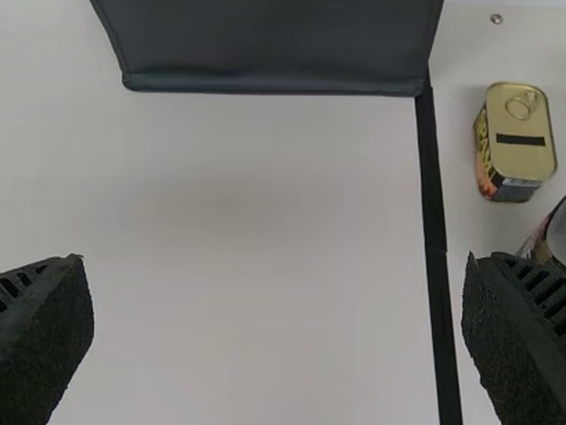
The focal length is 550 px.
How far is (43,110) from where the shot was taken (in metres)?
0.552

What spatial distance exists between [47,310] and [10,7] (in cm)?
62.9

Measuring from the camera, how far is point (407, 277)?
1.499ft

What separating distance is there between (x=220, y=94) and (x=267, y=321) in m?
0.237

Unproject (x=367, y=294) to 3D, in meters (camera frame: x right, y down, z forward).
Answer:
(0.071, 0.069, 0.452)

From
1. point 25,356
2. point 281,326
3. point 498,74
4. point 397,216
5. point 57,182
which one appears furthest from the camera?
point 498,74

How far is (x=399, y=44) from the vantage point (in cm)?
49.4

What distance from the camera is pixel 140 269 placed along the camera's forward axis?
47.1 cm

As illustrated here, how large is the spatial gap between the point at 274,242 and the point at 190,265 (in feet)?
0.245

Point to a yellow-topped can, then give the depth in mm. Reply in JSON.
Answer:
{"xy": [516, 137], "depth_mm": 463}

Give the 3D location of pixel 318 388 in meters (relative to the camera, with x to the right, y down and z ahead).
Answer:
(0.028, 0.137, 0.419)

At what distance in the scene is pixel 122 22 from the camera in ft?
1.609

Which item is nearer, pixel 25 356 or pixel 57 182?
pixel 25 356

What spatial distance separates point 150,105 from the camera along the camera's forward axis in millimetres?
549

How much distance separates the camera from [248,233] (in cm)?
48.2

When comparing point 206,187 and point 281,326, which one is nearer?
point 281,326

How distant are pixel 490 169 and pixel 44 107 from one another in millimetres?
429

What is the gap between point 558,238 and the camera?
1.103 feet
